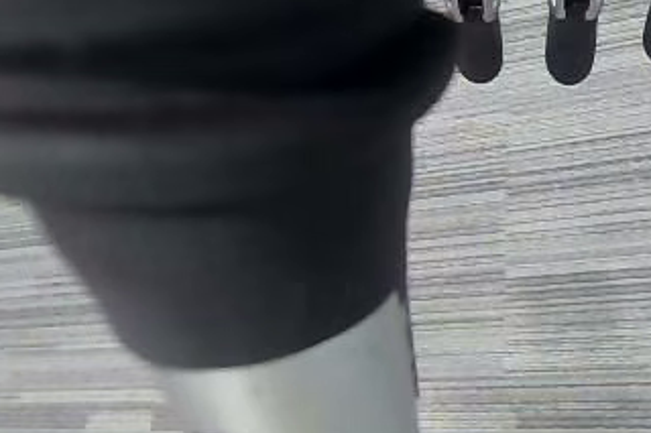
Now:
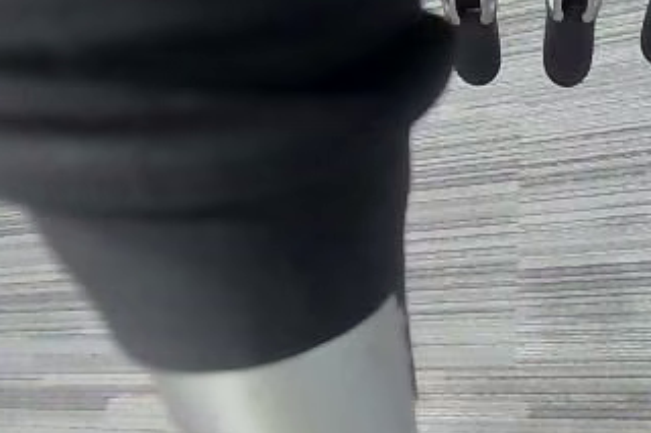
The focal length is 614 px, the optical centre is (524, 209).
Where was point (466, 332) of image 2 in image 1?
[454, 342]
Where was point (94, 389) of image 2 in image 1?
[73, 406]
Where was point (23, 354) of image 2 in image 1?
[0, 372]
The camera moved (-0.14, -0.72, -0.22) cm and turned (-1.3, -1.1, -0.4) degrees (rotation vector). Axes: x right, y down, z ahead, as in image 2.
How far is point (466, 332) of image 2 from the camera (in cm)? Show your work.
In image 1: (454, 342)
Lens distortion: small
Corrected for the turn = (454, 342) rotated by (1.3, 1.1, 0.4) degrees = (465, 327)
Shift in y = 327 - 332 = -5 px, too small to triangulate
Depth by eye: about 69.9 cm
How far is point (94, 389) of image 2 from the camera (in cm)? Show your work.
In image 1: (73, 406)
Lens distortion: small
Corrected for the turn = (73, 406) rotated by (1.3, 1.1, 0.4) degrees = (93, 385)
Shift in y = 385 - 389 = -4 px, too small to triangulate
Depth by eye: about 93.3 cm
